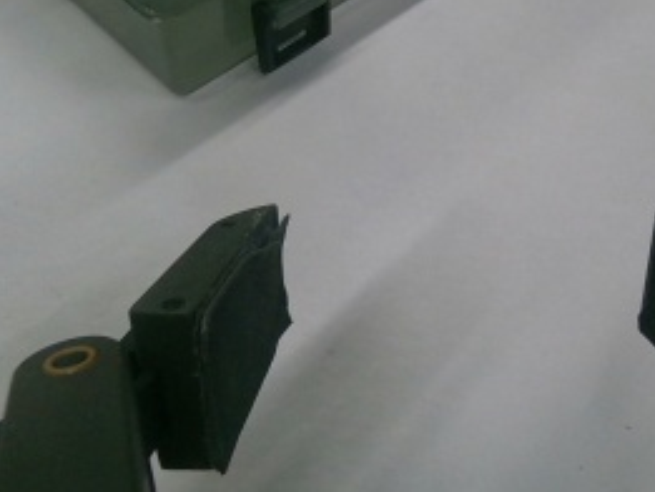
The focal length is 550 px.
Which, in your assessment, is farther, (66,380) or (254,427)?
(254,427)

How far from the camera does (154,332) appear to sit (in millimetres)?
71

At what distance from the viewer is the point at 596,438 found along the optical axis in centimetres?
13.1

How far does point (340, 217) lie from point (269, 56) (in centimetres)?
5.2

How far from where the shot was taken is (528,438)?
0.131 metres

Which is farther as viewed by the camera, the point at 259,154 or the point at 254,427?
the point at 259,154

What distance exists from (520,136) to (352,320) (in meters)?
0.085

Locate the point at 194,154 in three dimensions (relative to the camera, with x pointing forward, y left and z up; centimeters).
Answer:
(16.1, 3.7, 2.6)

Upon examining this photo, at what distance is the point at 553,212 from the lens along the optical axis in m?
0.160

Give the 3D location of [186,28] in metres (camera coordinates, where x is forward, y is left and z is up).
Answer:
(0.146, 0.036, 0.056)

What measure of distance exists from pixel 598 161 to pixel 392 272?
83 mm

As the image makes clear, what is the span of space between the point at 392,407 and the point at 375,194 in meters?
0.060

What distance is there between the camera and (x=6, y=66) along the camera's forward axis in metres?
0.170

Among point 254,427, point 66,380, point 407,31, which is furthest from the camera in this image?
point 407,31

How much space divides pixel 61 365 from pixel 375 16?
16.1cm

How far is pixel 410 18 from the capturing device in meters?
0.192

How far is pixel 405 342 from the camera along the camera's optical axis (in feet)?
0.459

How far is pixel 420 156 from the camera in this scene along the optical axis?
6.53 inches

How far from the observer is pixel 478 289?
147 mm

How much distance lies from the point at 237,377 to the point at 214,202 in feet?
0.268

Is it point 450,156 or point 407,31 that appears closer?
point 450,156

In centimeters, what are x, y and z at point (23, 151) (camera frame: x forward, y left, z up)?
(15.8, 8.0, 2.5)

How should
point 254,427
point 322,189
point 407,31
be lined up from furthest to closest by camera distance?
1. point 407,31
2. point 322,189
3. point 254,427
